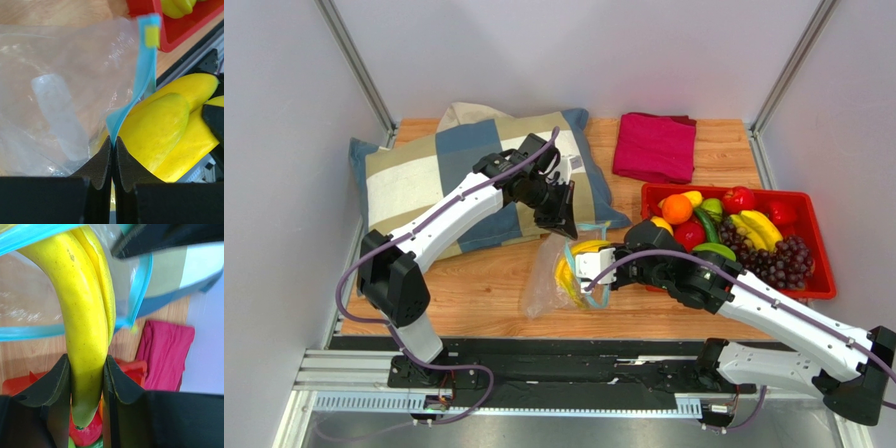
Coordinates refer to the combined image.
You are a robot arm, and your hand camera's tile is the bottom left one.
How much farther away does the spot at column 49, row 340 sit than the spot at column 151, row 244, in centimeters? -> Approx. 19.7 cm.
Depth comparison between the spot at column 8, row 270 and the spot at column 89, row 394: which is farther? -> The spot at column 8, row 270.
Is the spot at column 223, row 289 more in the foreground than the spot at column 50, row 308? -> No.
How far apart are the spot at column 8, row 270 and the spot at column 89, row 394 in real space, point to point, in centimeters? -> Approx. 23.3 cm.
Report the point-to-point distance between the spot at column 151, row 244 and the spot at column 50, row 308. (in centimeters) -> Approx. 22.7 cm.
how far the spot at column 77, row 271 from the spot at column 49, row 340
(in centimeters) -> Approx. 26.2 cm.
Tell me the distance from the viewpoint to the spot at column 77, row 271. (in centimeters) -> Approx. 10.1 cm.
